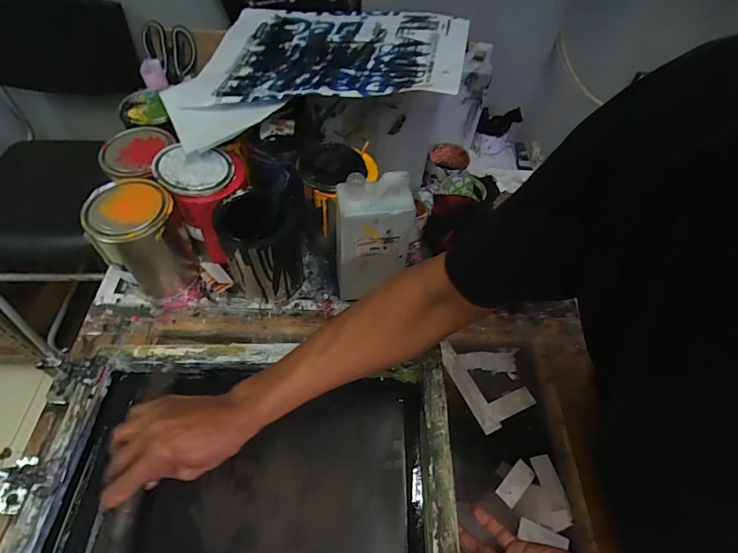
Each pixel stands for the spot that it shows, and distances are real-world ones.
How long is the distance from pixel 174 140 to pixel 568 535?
722mm

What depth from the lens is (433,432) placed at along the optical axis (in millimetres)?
482

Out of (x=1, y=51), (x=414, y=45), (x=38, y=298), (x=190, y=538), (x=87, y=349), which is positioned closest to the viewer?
(x=190, y=538)

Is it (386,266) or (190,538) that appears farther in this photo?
(386,266)

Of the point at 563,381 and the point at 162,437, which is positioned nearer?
the point at 162,437

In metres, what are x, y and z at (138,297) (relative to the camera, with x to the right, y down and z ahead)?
(-0.347, 0.032, 0.615)

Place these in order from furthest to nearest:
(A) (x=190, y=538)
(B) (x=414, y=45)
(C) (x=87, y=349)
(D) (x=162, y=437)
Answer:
(B) (x=414, y=45)
(C) (x=87, y=349)
(A) (x=190, y=538)
(D) (x=162, y=437)

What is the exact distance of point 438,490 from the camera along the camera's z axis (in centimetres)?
43.9

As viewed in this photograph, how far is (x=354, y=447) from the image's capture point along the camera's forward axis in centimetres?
50.2

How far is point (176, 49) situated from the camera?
27.77 inches

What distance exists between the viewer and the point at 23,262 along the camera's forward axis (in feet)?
2.648

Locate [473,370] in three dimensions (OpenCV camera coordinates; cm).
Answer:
(15.1, 13.6, 58.9)

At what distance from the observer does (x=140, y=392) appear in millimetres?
529

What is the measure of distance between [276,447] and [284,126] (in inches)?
17.94

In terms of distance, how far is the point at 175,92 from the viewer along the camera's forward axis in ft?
2.087

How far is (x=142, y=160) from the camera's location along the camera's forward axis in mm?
578

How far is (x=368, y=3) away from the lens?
752mm

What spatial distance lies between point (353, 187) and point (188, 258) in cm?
30.3

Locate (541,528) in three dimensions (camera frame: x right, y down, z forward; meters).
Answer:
(0.201, 0.294, 0.475)

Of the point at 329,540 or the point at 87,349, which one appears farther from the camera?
the point at 87,349

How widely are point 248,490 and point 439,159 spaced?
66.4 centimetres

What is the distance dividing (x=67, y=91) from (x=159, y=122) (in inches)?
17.12

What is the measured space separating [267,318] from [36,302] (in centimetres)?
82.8
